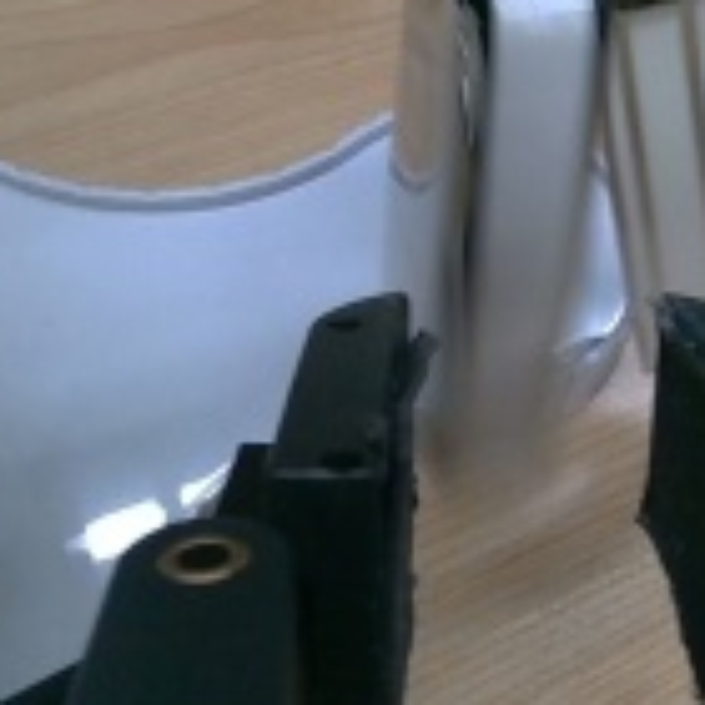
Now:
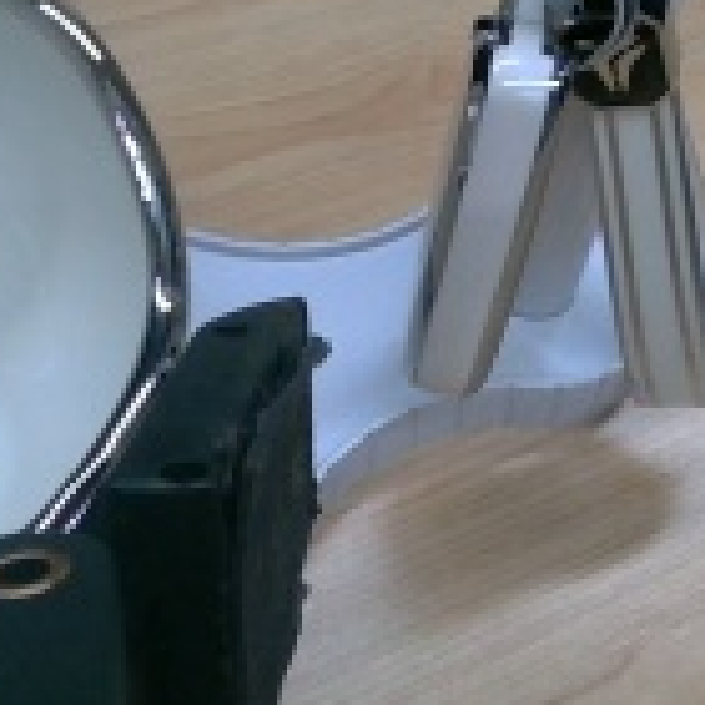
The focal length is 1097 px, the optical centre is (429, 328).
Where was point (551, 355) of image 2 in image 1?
hidden
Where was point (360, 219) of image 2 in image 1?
[260, 152]
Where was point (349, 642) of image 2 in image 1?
out of view
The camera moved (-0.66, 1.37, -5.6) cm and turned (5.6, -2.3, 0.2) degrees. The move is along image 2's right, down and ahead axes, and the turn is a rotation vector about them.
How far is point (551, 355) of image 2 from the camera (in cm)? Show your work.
Same point in image 1: hidden, so can't triangulate
Estimated depth ≈ 22.8 cm
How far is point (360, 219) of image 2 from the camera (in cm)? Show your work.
Same point in image 1: (260, 152)
Lens distortion: small
Without the rotation = (260, 152) rotated by (-5.6, 2.3, -0.2) degrees = (306, 262)
Parallax in x = 306 − 360 = -54 px
Pixels from centre = 306 − 429 = -123 px
Depth = (focal length × move right − pixels from centre × move ahead) / parallax = (1097 × (-0.66) − (-123) × (-5.6)) / (-54) = (-724.02 − 688.8) / (-54) = -1412.82 / (-54) = 26.2 cm
